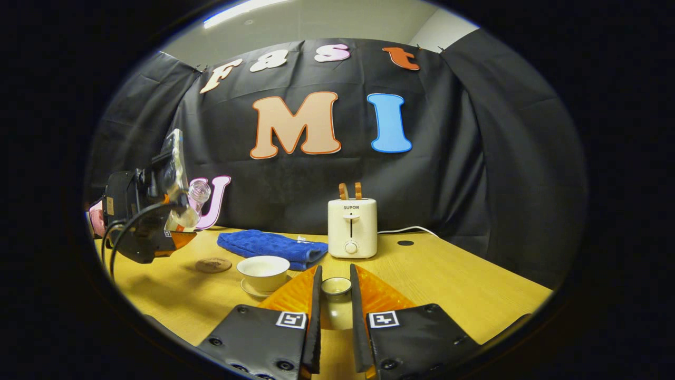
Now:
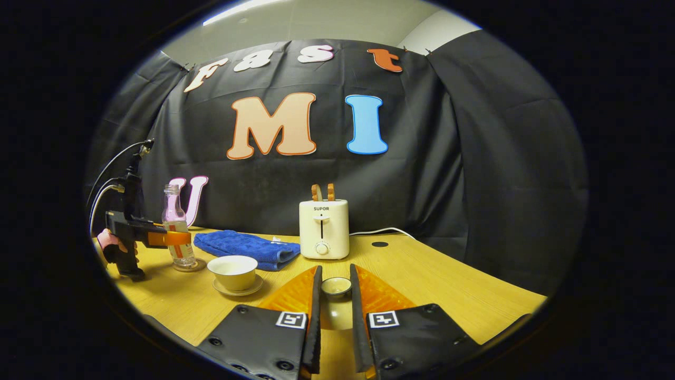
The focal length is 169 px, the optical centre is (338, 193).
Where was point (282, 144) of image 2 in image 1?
[306, 143]
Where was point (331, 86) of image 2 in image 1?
[352, 85]
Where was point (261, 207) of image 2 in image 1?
[286, 206]
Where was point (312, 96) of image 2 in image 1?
[334, 95]
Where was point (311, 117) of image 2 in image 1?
[334, 116]
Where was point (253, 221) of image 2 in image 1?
[278, 220]
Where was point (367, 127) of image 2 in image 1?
[391, 125]
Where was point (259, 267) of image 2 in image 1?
[290, 267]
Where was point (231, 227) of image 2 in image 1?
[255, 227]
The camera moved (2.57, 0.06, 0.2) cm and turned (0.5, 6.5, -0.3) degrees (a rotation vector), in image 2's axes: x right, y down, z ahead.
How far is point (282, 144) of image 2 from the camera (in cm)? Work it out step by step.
Same point in image 1: (306, 143)
Lens distortion: too large to triangulate
Depth ≈ 63.1 cm
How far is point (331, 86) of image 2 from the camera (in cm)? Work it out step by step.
Same point in image 1: (352, 85)
Lens distortion: too large to triangulate
Depth ≈ 63.7 cm
